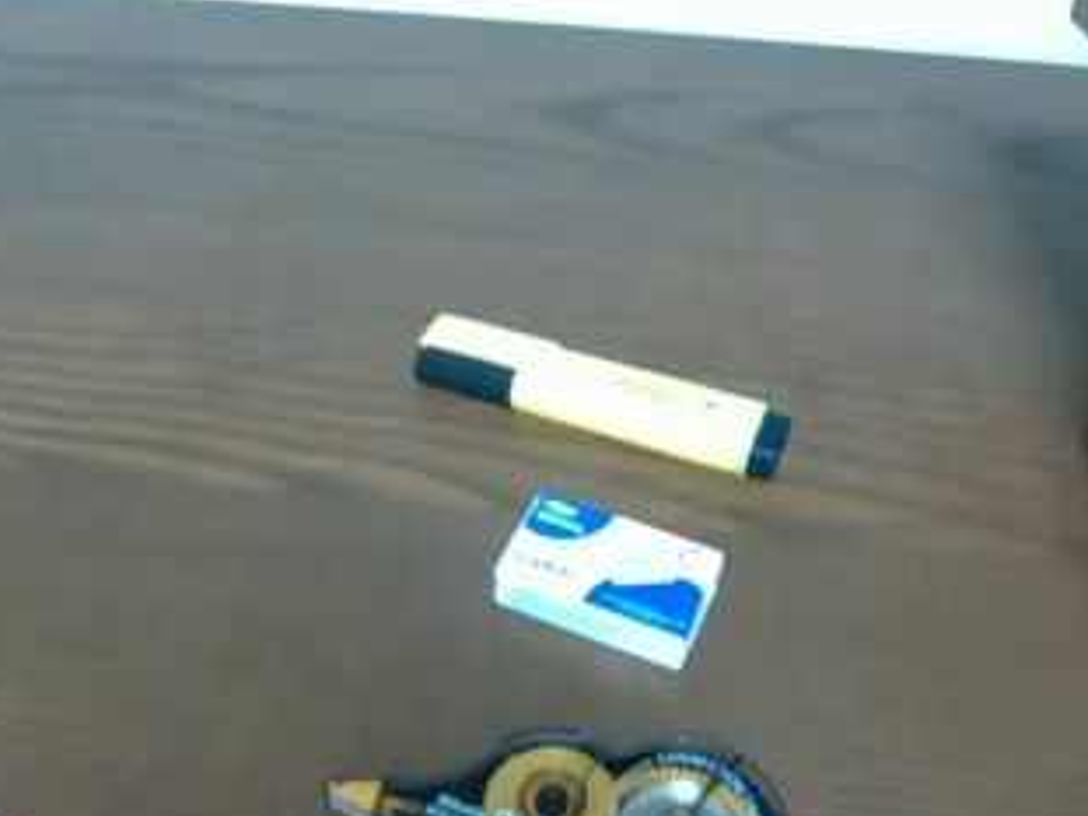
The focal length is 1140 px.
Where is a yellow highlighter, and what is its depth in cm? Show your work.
Location: (715, 429)
Edges: (422, 343), (781, 448)
Size in pixels = √((781 - 422)² + (448 - 343)²) = 374 px
Actual size ≈ 11.4 cm
Depth = focal length · actual size / size in pixels = 1140 · 11.4 / 374 = 34.7 cm
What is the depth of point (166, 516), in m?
0.317
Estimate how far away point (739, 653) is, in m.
0.291
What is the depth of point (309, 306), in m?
0.394
